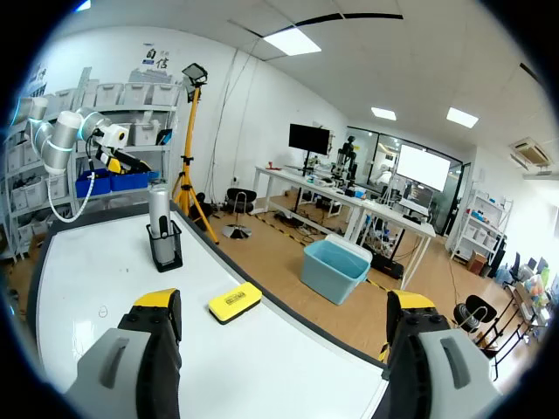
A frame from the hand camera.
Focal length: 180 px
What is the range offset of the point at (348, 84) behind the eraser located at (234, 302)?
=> 2.45 m
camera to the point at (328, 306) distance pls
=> 1.34 m
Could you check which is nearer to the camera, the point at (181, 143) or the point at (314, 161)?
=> The point at (181, 143)
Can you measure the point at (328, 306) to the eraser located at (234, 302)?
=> 1.26 m
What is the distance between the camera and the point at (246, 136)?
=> 2.83 m
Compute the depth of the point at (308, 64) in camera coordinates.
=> 2.35 m
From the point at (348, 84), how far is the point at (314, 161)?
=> 1.78 m
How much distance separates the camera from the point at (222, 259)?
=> 0.47 m
